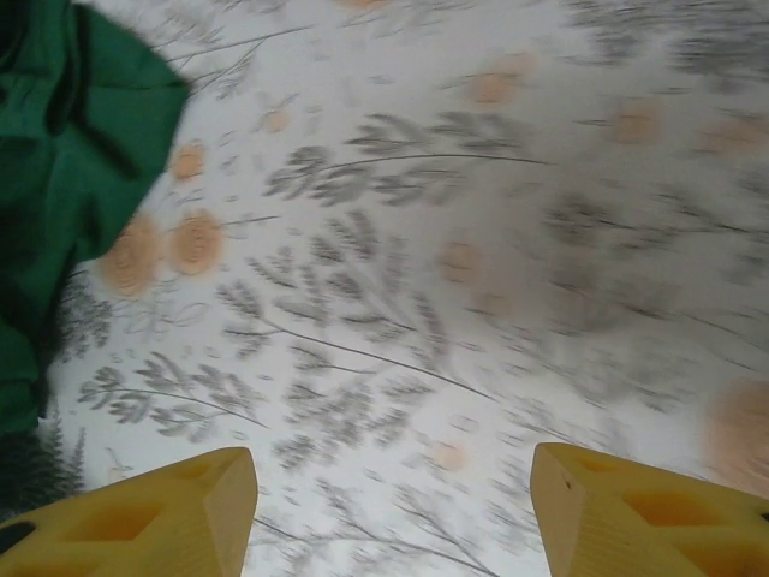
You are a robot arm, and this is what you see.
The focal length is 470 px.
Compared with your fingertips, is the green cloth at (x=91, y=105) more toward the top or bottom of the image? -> The green cloth at (x=91, y=105) is nearer the top of the image than the fingertips.
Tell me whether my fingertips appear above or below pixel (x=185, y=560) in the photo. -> In the photo, the fingertips are above pixel (x=185, y=560).
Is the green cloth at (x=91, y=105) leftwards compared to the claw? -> yes
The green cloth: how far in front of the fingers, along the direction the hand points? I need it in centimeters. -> Estimated 17.0 centimeters.
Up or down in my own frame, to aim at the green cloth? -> Direction: up.
